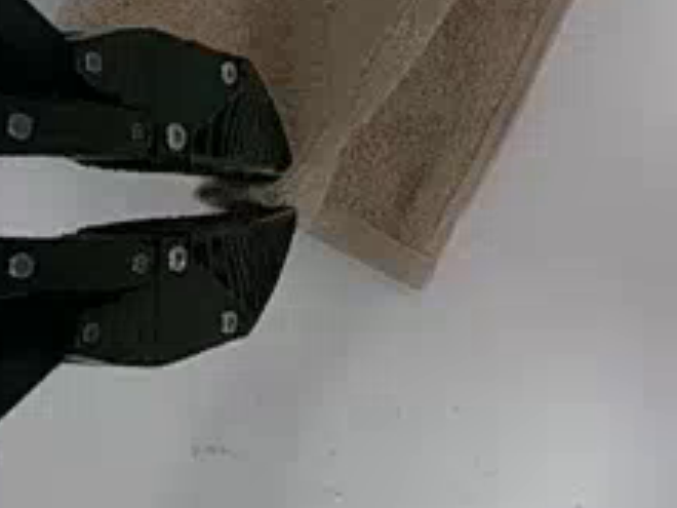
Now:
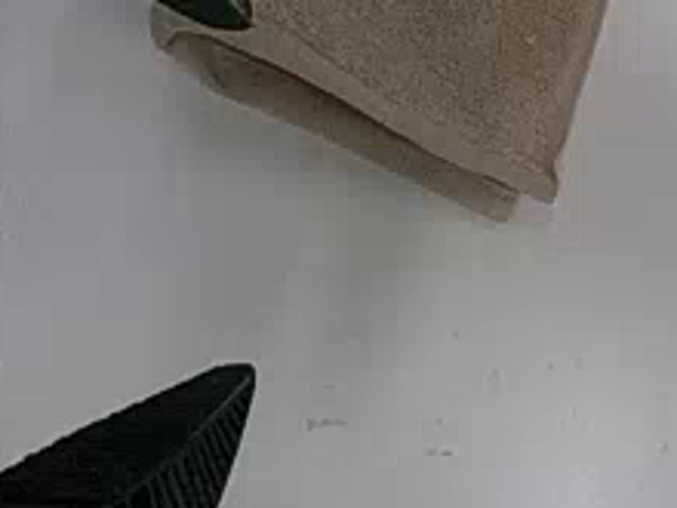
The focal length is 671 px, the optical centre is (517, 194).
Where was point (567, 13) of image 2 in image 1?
[512, 59]
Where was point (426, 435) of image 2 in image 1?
[324, 471]
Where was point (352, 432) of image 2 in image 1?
[246, 460]
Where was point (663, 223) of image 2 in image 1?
[596, 275]
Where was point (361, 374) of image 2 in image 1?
[263, 401]
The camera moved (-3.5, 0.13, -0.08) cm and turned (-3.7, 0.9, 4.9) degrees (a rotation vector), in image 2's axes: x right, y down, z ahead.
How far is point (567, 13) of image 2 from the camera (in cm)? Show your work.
Match in image 1: (512, 59)
Lens distortion: small
With the camera's turn undone = (512, 59) rotated by (3.7, -0.9, -4.9) degrees = (488, 15)
Disparity in x = 488 − 567 = -79 px
Pixels from centre = 488 − 517 = -29 px
Depth = (focal length × move right − pixels from centre × move ahead) / disparity = (671 × (-3.5) − (-29) × (-0.08)) / (-79) = (-2348.5 − 2.32) / (-79) = -2350.82 / (-79) = 29.8 cm
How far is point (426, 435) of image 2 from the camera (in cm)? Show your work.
Match in image 1: (324, 471)
Lens distortion: small
With the camera's turn undone = (324, 471) rotated by (3.7, -0.9, -4.9) degrees = (340, 438)
Disparity in x = 340 − 426 = -86 px
Pixels from centre = 340 − 517 = -177 px
Depth = (focal length × move right − pixels from centre × move ahead) / disparity = (671 × (-3.5) − (-177) × (-0.08)) / (-86) = (-2348.5 − 14.16) / (-86) = -2362.66 / (-86) = 27.5 cm
